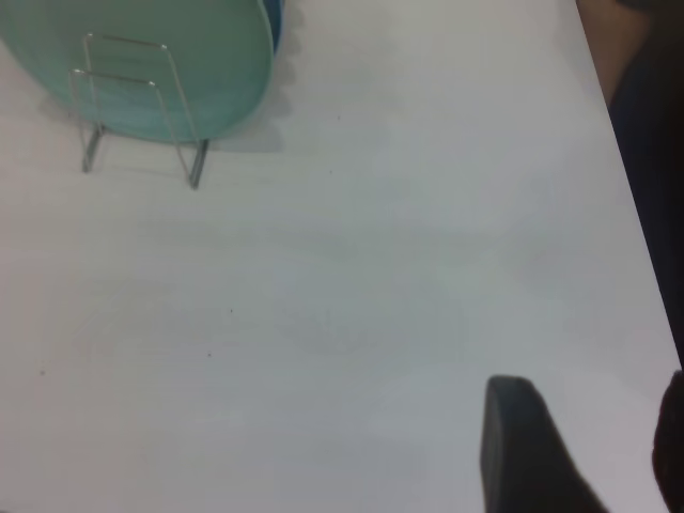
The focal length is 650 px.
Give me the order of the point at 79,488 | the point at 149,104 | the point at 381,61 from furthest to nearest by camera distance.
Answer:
1. the point at 381,61
2. the point at 149,104
3. the point at 79,488

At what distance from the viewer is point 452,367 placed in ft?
1.507

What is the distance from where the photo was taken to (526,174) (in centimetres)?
55.4

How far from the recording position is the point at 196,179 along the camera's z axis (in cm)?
52.2

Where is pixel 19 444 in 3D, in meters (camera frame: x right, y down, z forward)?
(-0.197, 0.113, 0.408)

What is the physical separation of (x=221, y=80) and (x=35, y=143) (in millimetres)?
163

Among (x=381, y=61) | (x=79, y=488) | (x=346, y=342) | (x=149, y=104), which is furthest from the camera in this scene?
(x=381, y=61)

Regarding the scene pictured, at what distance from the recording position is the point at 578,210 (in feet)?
1.772

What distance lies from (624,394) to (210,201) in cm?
33.7

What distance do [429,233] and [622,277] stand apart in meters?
0.153

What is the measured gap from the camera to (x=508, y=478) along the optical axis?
0.091 m

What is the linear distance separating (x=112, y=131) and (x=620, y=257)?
1.384 ft

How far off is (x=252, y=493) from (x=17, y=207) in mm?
278

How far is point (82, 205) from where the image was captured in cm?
50.0

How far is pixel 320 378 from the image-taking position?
446mm

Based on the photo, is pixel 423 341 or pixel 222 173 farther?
pixel 222 173

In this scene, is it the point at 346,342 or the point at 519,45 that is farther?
the point at 519,45

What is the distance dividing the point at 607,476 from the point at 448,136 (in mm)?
297

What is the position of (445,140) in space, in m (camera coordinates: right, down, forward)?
(0.094, -0.106, 0.566)

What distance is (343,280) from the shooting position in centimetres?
48.7

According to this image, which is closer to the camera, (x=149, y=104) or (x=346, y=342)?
(x=346, y=342)

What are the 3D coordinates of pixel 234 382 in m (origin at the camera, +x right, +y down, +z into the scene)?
(-0.069, 0.081, 0.440)

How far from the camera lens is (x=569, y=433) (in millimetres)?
442
